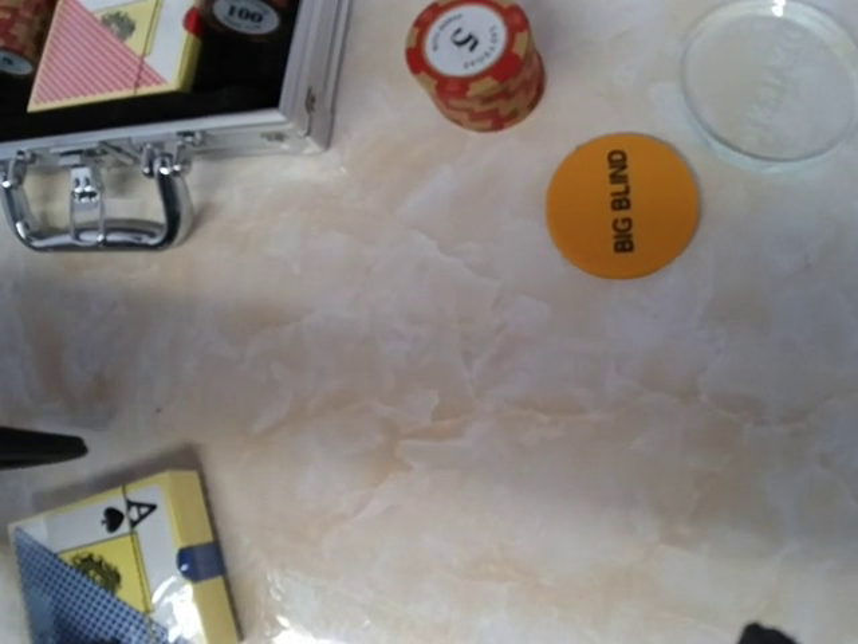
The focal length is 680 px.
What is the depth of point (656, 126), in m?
0.216
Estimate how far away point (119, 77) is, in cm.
26.2
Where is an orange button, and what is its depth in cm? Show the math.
Position in the image: (624, 195)
Edge pixels: (547, 206), (699, 206)
Size in pixels = 699 − 547 = 152 px
Real size ≈ 4.9 cm
Depth = focal length × real size / size in pixels = 680 × 4.9 / 152 = 21.9 cm
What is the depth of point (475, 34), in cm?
20.5
